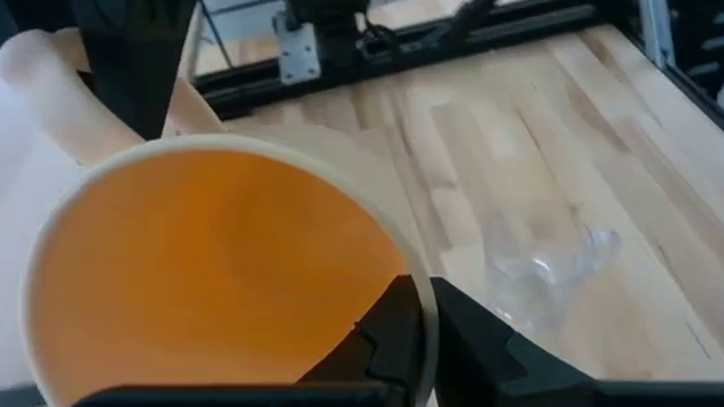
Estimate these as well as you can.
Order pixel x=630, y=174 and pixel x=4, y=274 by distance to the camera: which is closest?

Pixel x=4, y=274.

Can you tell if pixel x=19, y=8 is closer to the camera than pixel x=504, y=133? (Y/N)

Y.

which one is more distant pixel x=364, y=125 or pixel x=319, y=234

Pixel x=364, y=125.

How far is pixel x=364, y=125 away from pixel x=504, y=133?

0.160 metres.

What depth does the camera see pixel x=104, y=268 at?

0.108 metres.

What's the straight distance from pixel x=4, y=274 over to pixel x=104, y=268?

0.218 metres.

